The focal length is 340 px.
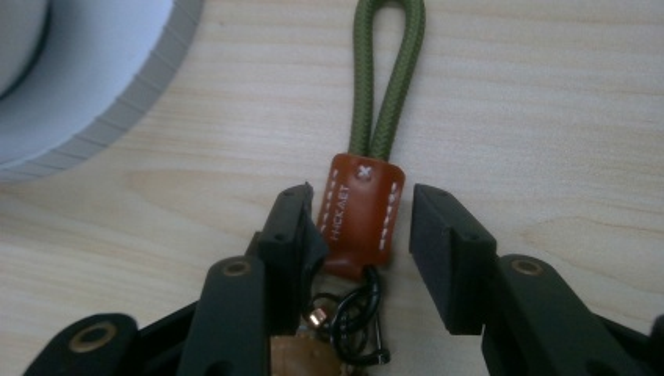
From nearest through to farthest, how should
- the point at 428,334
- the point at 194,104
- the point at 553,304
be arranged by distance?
the point at 553,304
the point at 428,334
the point at 194,104

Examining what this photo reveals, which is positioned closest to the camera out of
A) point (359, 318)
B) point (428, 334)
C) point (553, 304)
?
point (553, 304)

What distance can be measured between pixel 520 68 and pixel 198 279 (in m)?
0.14

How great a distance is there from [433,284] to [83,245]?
0.14 metres

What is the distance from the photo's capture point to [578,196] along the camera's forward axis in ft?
0.37

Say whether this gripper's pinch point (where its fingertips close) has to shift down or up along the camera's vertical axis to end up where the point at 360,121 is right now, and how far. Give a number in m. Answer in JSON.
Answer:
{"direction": "up", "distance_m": 0.029}

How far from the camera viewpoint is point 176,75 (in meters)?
0.14

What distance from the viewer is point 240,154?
0.13 metres

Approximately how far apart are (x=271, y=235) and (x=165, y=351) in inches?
1.13

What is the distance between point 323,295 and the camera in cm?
9.6

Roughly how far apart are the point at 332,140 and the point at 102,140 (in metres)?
0.09

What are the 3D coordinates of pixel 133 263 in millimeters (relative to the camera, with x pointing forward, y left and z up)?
(132, 77, -30)

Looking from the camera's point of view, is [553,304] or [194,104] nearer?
[553,304]

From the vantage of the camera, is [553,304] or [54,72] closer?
[553,304]

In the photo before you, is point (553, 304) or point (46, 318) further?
point (46, 318)

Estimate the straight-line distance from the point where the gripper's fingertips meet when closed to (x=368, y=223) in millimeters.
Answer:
6

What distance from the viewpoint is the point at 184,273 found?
0.425 feet

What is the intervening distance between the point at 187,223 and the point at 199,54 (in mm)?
68

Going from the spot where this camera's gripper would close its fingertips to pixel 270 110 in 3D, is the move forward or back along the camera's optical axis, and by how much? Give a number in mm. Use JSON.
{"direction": "forward", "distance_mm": 18}

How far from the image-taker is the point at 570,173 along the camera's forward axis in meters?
0.11

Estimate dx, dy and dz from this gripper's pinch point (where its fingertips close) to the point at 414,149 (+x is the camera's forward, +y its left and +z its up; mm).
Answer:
(9, -21, 20)

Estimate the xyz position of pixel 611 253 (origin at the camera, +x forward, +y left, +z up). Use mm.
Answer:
(109, -91, -21)

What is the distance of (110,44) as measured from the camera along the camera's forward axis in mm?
127

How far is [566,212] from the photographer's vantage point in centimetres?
11.2

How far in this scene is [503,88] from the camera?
0.12 m

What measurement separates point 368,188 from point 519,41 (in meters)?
0.08

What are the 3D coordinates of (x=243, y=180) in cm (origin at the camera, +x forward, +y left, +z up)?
(12.9, 3.3, 0.3)
